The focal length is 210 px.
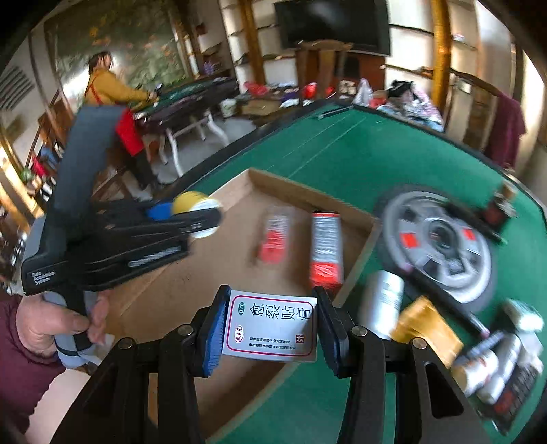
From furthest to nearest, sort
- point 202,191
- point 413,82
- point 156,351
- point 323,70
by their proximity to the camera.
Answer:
point 413,82 > point 323,70 > point 202,191 > point 156,351

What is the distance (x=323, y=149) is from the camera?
0.389 metres

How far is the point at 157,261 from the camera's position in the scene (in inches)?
4.30

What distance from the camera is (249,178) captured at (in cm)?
30.8

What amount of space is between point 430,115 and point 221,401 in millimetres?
2009

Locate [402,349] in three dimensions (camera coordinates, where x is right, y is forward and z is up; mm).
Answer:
(54, 64, -46)

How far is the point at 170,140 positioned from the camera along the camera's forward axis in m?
1.561

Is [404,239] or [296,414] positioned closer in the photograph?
[296,414]

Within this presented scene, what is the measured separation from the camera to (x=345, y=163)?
35.1cm

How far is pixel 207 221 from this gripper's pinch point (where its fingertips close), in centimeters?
8.3

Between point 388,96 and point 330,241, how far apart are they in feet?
6.470

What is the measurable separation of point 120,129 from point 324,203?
1.731 meters

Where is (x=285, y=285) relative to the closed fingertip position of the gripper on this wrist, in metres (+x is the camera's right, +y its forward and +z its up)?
(0.016, 0.089, -0.016)

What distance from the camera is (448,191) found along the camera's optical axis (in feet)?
0.898

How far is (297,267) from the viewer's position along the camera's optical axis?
0.229m

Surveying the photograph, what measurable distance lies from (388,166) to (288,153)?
0.197m

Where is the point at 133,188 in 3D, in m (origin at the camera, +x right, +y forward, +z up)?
(-1.410, 1.794, 0.488)

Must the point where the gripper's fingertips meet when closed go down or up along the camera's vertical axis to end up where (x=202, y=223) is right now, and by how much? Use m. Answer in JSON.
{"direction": "up", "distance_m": 0.046}

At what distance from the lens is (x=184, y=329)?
0.074 metres

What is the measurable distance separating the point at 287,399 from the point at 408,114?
1.885 m

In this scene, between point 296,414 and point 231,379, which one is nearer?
point 296,414

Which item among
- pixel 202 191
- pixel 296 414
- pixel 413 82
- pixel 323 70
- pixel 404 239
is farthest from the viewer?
pixel 413 82

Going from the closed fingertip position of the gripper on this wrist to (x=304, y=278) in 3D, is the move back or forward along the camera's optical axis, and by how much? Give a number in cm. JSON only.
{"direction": "forward", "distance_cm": 9.1}

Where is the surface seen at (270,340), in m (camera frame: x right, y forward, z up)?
(0.000, 0.090, -0.049)

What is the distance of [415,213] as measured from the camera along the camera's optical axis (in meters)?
0.254

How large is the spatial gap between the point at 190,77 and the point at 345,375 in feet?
11.449

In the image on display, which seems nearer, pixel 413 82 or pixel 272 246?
pixel 272 246
